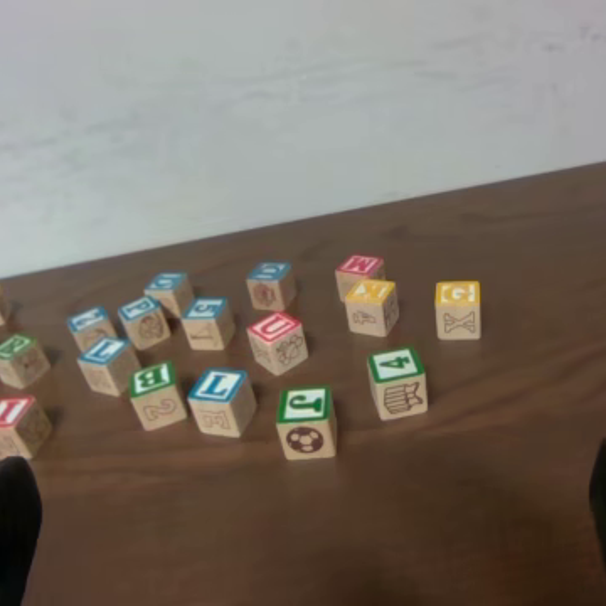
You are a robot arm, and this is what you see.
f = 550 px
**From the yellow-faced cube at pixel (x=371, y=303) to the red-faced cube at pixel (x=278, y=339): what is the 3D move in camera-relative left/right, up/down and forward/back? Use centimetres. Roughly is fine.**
Left: 7 centimeters, down: 2 centimeters, back: 1 centimeter

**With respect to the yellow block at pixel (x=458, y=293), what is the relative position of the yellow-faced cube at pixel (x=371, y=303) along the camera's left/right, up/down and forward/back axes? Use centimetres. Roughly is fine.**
Left: 6 centimeters, down: 1 centimeter, forward: 1 centimeter

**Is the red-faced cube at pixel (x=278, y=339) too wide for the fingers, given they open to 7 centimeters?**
No

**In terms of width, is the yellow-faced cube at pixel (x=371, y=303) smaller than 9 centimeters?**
Yes

